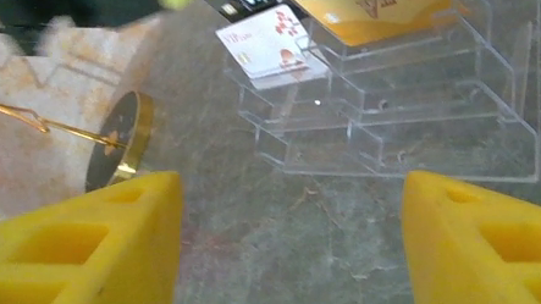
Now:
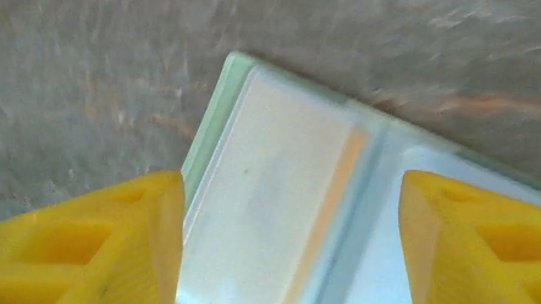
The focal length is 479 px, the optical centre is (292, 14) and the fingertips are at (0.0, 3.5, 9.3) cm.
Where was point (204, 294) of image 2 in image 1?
out of view
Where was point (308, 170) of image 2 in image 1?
out of view
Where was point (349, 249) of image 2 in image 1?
out of view
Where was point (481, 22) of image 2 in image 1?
[378, 273]
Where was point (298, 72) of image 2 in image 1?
out of view
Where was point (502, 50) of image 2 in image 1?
[390, 291]
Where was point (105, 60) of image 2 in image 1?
out of view
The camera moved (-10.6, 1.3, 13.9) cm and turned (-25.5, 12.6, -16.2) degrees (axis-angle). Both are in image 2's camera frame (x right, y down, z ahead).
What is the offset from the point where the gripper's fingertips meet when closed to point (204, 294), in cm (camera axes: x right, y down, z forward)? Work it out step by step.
In image 1: out of view, so can't triangulate
Depth by eye ≈ 18.3 cm
Right of the camera = (x - centre x) × depth / focal length = (204 - 292) × 18.3 / 479 = -3.4 cm
Down from the camera = (y - centre y) × depth / focal length = (294 - 14) × 18.3 / 479 = 10.7 cm
Offset = (right, down, depth) - fingertips = (-3.4, 10.7, 18.3) - (0.0, 3.5, 9.3) = (-3.4, 7.2, 9.0) cm
Is that point where the fingertips would close? no
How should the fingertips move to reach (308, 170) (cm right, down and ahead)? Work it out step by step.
In image 1: out of view, so can't triangulate
Depth by eye ≈ 17.7 cm
Right of the camera = (x - centre x) × depth / focal length = (308 - 292) × 17.7 / 479 = 0.6 cm
Down from the camera = (y - centre y) × depth / focal length = (170 - 14) × 17.7 / 479 = 5.8 cm
Offset = (right, down, depth) - fingertips = (0.6, 5.8, 17.7) - (0.0, 3.5, 9.3) = (0.6, 2.3, 8.4) cm
Is that point where the fingertips would close? no
